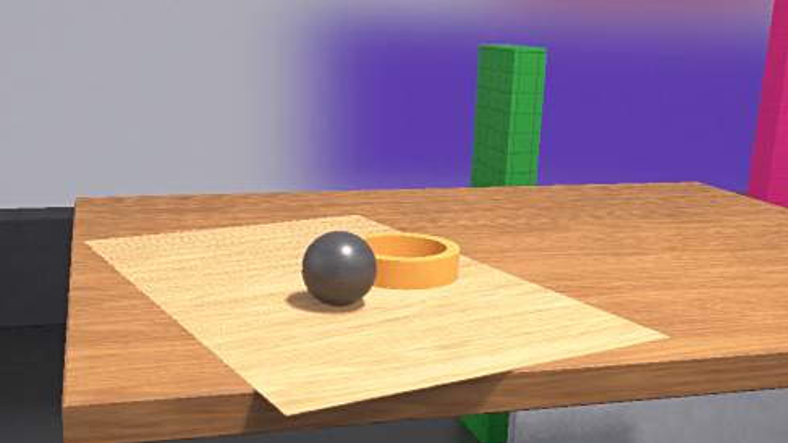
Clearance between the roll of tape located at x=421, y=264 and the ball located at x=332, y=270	3.0 cm
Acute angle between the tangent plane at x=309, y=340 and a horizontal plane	0°
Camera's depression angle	13°
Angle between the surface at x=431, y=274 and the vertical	0°
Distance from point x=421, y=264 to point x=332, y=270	10.2 cm
